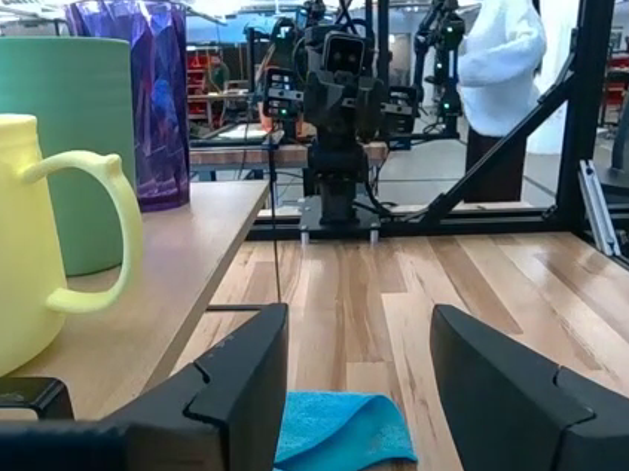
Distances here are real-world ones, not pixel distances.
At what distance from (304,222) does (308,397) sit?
1.446 ft

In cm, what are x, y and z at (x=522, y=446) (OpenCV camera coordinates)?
(3.0, 3.0, 6.7)

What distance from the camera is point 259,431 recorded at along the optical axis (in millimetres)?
75

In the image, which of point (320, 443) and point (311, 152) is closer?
point (320, 443)

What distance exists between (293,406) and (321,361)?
92mm

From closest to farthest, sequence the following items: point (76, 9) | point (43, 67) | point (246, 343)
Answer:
1. point (246, 343)
2. point (43, 67)
3. point (76, 9)

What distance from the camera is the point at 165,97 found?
0.384 metres

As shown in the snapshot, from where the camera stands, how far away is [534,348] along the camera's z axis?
440 millimetres

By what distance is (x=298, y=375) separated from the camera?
1.386ft

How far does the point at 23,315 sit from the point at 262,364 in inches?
5.20

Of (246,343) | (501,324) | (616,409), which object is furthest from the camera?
(501,324)

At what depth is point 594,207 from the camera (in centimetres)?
68.4

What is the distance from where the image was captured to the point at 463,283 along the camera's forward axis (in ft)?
1.922

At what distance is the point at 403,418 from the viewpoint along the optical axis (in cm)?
34.6

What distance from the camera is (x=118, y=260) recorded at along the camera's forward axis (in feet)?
0.920

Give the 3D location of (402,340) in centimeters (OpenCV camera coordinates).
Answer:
(8.6, 10.3, 46.8)

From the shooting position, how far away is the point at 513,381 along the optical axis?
0.070 metres

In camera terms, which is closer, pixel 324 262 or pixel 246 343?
pixel 246 343

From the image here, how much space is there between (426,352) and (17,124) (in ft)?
1.240

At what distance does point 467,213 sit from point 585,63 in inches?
10.69

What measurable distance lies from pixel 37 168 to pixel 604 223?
0.714 m

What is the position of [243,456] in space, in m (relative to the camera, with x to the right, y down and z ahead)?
(-0.010, 0.030, 0.065)

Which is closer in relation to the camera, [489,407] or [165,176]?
[489,407]
